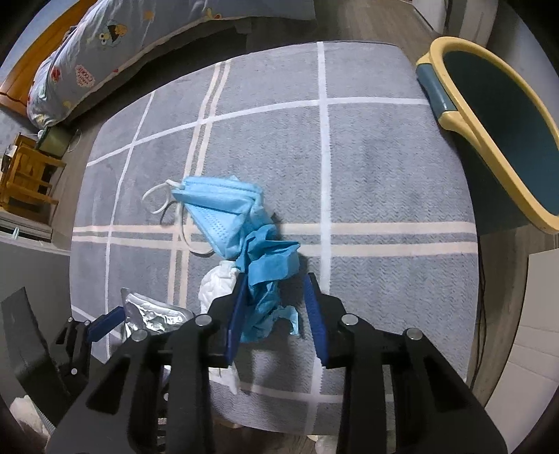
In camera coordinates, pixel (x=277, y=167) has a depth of 16.7 cm.
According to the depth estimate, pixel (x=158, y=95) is 23.8 cm from the camera.
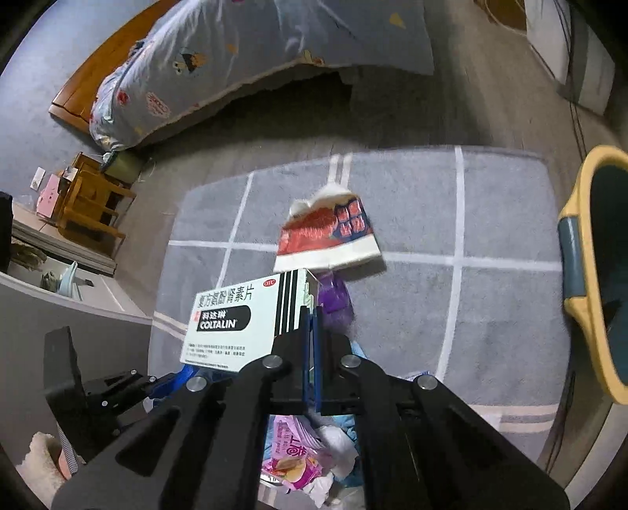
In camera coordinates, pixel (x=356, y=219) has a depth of 19.9 cm.
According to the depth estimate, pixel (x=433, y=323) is 16.6 cm from the camera.
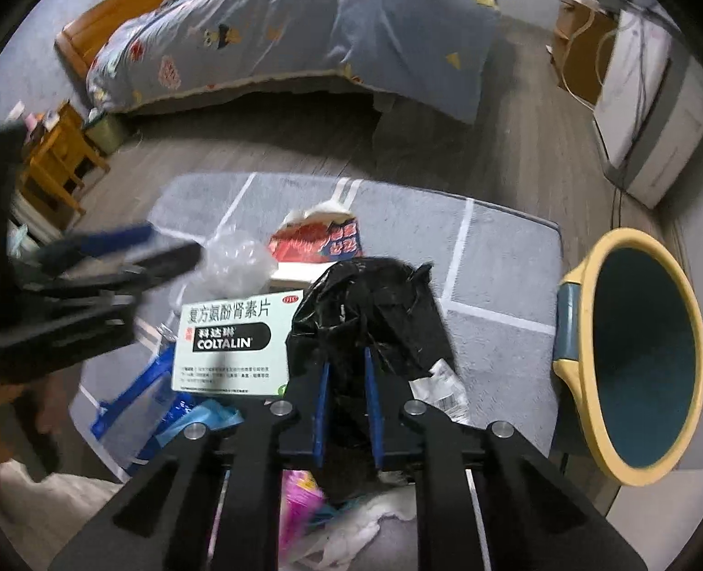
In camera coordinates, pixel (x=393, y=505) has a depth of 14.4 cm.
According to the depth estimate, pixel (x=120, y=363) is 23.4 cm from the camera.
